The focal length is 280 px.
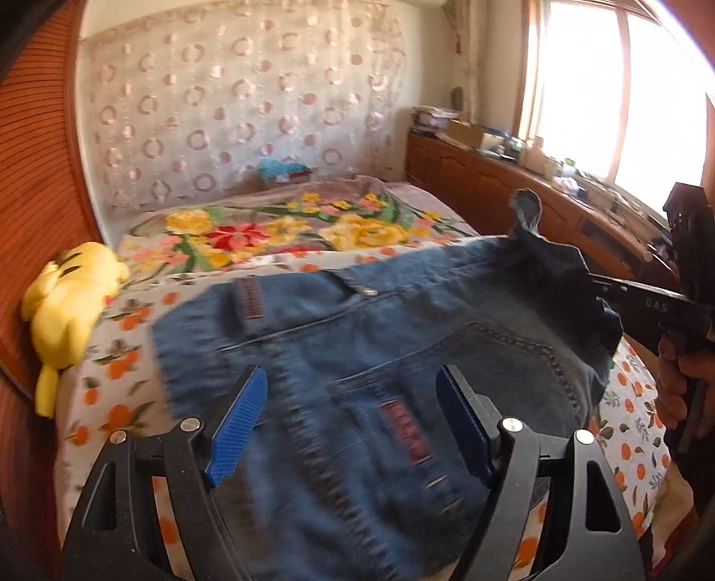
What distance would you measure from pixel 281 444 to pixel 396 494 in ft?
0.233

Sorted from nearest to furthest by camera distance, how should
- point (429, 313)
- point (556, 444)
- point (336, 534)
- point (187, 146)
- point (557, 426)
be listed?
1. point (556, 444)
2. point (336, 534)
3. point (557, 426)
4. point (429, 313)
5. point (187, 146)

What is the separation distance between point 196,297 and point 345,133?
191.1 centimetres

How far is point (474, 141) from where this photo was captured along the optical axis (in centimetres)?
137.1

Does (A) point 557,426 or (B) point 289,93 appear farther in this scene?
(B) point 289,93

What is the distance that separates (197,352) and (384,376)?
0.405ft

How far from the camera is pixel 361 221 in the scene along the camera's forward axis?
97.9 cm

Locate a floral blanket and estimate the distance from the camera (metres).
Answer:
(277, 228), 0.910 metres

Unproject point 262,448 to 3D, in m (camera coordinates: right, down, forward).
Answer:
(-0.051, 0.085, 0.136)

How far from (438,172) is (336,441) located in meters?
1.942

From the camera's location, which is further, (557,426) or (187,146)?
(187,146)

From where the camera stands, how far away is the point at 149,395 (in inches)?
6.85

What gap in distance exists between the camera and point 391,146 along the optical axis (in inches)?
72.98

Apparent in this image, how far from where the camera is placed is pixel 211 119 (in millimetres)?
1280

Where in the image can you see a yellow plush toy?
[67,304]

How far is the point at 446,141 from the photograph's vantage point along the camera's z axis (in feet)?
5.111

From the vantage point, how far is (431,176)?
1.778 m

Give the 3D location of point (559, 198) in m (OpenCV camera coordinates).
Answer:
(1.003, -0.488, 0.973)

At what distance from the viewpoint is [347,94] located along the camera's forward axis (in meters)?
1.489
